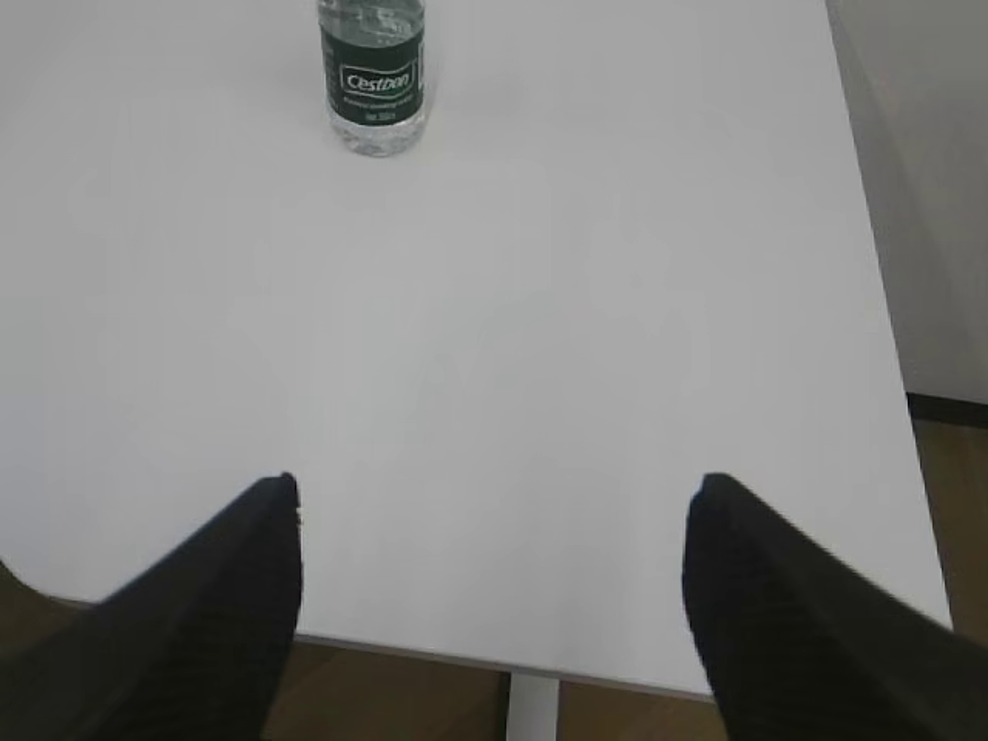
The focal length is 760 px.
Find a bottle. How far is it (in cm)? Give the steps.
Position in the image: (372, 74)
Opposite edges: (324, 79), (423, 77)
Apparent size = √((423 - 324)² + (79 - 77)²) = 99 px
True size ≈ 5.9 cm
Distance from the camera = focal length × true size / apparent size = 760 × 5.9 / 99 = 45.3 cm
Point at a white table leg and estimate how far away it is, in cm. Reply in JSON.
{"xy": [533, 712], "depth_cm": 95.2}
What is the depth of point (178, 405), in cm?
38.8
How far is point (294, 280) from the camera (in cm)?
43.8
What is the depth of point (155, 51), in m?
0.545
